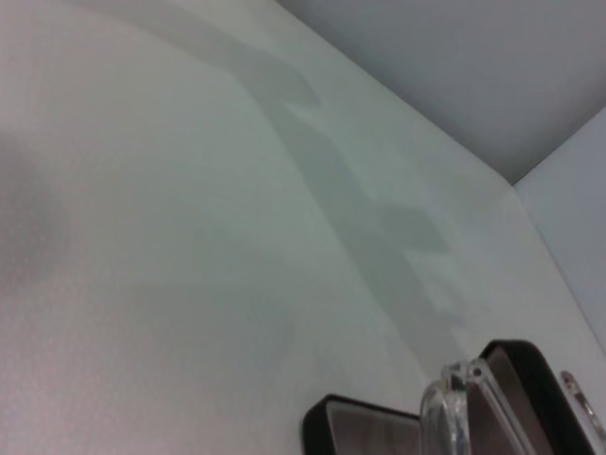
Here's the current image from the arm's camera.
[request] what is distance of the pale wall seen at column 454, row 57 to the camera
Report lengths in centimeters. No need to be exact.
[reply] 61 centimeters
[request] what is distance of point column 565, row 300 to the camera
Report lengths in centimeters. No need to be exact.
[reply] 57 centimeters
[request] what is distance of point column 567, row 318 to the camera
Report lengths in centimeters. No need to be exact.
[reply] 54 centimeters
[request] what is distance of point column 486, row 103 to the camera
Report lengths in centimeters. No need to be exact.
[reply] 65 centimeters
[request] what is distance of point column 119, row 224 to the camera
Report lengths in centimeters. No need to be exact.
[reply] 24 centimeters
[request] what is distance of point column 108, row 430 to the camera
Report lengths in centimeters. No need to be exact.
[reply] 19 centimeters
